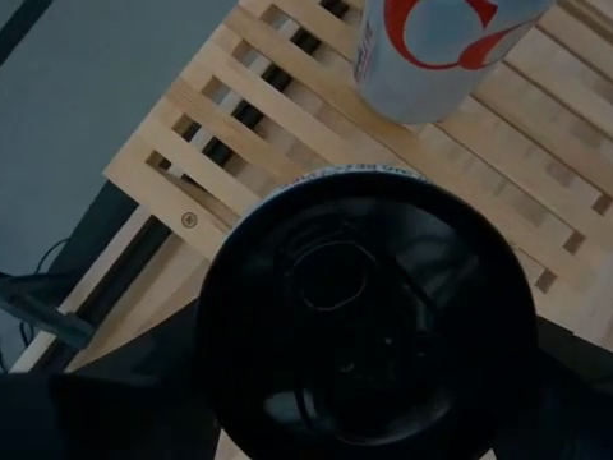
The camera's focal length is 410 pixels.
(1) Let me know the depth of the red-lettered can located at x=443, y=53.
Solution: Roughly 15 cm from the viewpoint.
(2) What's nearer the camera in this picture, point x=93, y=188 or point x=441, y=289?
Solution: I'd say point x=441, y=289.
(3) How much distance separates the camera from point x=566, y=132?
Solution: Approximately 23 cm.
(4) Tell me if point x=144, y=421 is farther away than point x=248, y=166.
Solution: no
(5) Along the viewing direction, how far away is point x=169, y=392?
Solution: About 6 cm.
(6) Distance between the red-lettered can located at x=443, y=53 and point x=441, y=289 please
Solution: That's roughly 11 cm.
